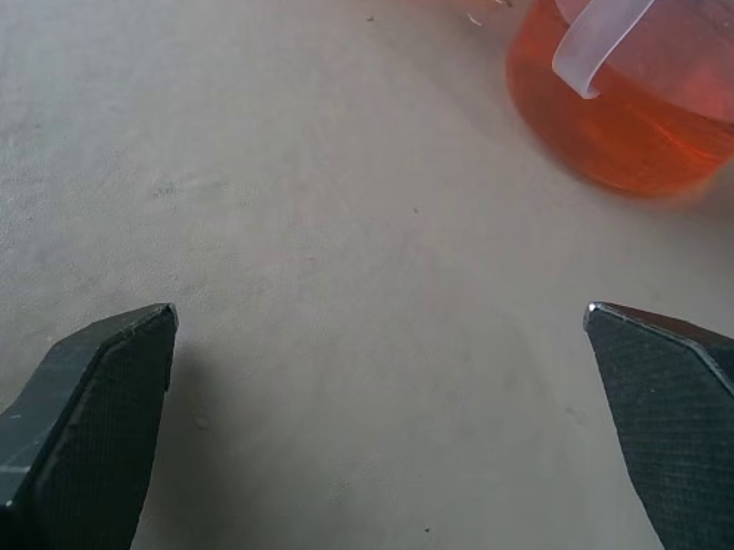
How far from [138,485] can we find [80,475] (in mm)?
14

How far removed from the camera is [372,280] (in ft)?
0.40

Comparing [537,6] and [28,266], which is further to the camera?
[537,6]

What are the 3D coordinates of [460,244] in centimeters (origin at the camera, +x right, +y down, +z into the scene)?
(2.1, -0.7, 13.6)

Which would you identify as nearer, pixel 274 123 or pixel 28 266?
pixel 28 266

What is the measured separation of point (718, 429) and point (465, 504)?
46 mm

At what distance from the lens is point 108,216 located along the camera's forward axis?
0.11m

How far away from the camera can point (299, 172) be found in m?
0.13

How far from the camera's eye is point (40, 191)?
4.39 inches

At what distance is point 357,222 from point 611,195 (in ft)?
0.25

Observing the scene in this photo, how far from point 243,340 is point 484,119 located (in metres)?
0.10

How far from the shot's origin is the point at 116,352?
0.241 ft

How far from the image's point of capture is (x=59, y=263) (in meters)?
0.10

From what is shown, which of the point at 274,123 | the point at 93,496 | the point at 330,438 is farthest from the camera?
the point at 274,123

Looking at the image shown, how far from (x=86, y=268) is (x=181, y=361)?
26 millimetres

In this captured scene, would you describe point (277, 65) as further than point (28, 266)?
Yes

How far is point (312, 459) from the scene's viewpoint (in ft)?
0.32

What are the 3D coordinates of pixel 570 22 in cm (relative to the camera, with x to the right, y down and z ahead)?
(4.8, -5.9, 14.1)

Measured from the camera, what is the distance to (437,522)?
0.10 metres

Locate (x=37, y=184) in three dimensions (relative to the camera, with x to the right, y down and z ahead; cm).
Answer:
(-6.5, -1.8, 11.2)

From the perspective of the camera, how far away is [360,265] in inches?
4.90

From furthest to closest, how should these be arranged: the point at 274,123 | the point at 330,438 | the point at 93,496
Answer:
the point at 274,123
the point at 330,438
the point at 93,496

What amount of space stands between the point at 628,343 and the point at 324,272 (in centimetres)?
5.8
